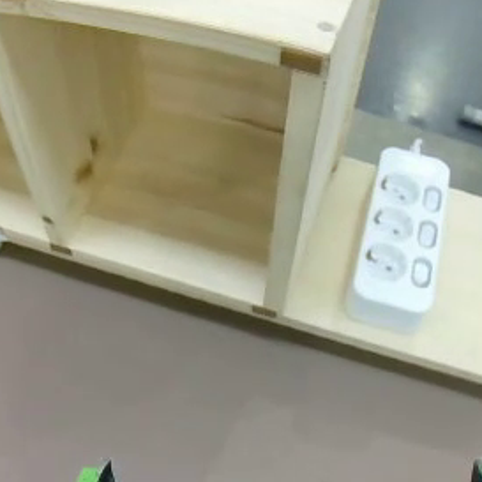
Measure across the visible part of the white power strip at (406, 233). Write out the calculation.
True span ≈ 7.0 cm
Edge pixels: (364, 224), (441, 242)
Span in the image = √((441 − 364)² + (242 − 224)²) = 79 px
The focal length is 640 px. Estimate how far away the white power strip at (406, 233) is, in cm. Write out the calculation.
Distance from the camera = focal length × true span / span in the image = 640 × 7.0 / 79 = 56.7 cm
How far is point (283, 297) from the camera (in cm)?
51.0
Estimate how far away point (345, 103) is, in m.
0.488
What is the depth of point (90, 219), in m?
0.551
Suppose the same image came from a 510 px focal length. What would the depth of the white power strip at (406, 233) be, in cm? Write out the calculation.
Distance from the camera = focal length × true span / span in the image = 510 × 7.0 / 79 = 45.2 cm
